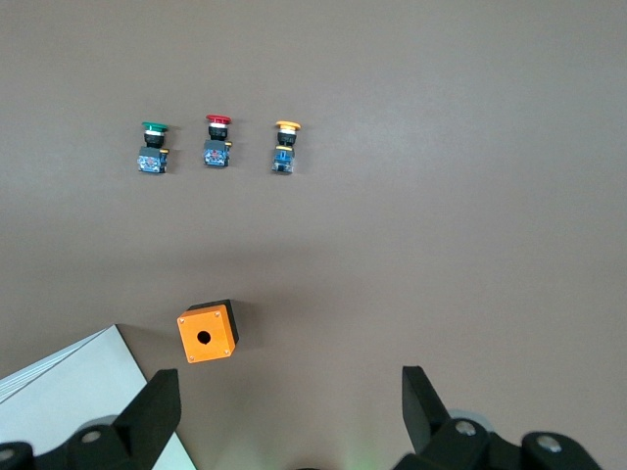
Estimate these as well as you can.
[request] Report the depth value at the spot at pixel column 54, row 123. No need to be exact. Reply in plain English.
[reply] From where the picture was taken, the spot at pixel column 54, row 123 is about 62 centimeters away.
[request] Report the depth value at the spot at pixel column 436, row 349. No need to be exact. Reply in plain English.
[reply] From where the picture was taken, the spot at pixel column 436, row 349 is about 66 centimeters away.
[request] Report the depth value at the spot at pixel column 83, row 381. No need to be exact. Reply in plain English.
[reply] From where the picture was taken, the spot at pixel column 83, row 381 is about 54 centimeters away.
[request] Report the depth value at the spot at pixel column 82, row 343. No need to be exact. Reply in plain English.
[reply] From where the picture was taken, the spot at pixel column 82, row 343 is about 64 centimeters away.
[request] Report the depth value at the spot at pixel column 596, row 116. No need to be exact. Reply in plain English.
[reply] From where the picture was taken, the spot at pixel column 596, row 116 is about 60 centimeters away.
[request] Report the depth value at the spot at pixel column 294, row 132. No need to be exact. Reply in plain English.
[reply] From where the picture was taken, the spot at pixel column 294, row 132 is about 59 centimeters away.
